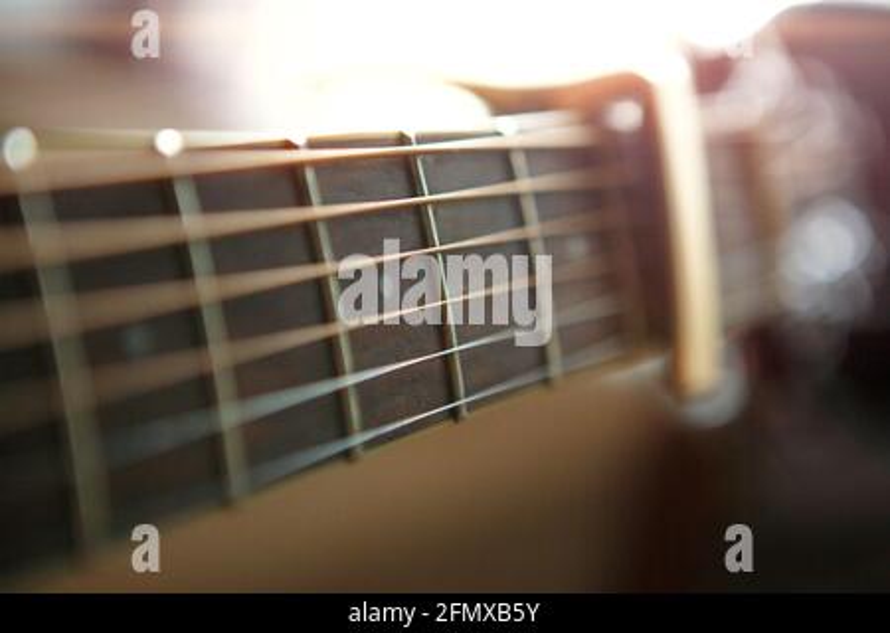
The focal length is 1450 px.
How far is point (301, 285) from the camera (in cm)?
24.2
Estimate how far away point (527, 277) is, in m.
0.282
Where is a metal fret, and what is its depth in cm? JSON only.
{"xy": [214, 343], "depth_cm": 22.6}
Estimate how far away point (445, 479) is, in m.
0.298
